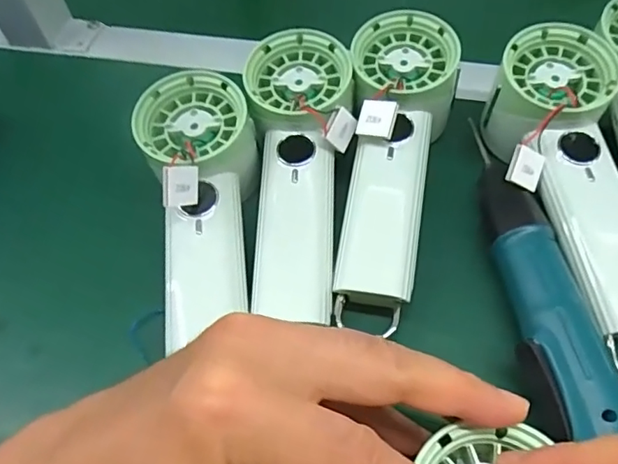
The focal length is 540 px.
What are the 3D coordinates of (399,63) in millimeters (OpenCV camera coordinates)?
(54, -100, 322)

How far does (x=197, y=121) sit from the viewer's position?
0.307 metres

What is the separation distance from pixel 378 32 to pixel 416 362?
0.219 m

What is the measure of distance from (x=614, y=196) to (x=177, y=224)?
0.230 metres

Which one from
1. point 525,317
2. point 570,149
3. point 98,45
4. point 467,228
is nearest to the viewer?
point 525,317

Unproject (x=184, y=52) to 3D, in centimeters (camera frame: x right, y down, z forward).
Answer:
(-11.2, -16.1, 48.6)

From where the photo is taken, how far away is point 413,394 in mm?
180

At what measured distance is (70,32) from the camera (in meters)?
0.446

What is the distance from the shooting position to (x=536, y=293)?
25.6 centimetres

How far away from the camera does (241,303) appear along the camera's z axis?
10.69 inches

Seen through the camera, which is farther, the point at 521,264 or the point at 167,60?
the point at 167,60

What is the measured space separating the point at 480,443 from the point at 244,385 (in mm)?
103

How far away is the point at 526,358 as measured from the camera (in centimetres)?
24.0

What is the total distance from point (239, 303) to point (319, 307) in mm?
40

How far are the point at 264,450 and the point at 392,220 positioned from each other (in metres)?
0.161

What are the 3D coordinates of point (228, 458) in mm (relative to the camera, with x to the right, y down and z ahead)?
(-22, 62, 149)

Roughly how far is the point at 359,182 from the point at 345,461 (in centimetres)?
17.2

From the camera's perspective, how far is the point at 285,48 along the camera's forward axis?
1.070 ft

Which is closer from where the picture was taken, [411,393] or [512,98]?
[411,393]

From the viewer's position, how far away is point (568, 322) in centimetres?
24.3

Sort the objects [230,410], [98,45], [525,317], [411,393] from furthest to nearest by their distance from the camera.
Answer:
[98,45], [525,317], [411,393], [230,410]

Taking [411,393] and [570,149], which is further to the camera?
[570,149]

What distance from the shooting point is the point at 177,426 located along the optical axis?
151 mm
